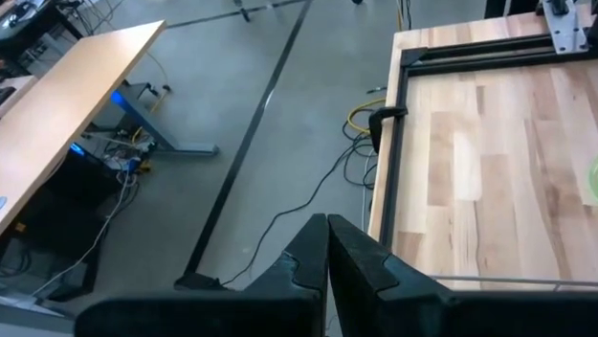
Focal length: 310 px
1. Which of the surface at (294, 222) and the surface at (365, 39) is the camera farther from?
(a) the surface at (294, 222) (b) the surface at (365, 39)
b
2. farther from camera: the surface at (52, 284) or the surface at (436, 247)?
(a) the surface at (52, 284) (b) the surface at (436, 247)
a
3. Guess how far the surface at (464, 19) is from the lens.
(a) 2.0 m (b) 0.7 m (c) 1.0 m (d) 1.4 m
a
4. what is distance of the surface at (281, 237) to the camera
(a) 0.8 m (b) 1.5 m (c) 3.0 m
b
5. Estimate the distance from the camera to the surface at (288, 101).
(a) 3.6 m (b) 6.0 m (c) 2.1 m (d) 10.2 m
c
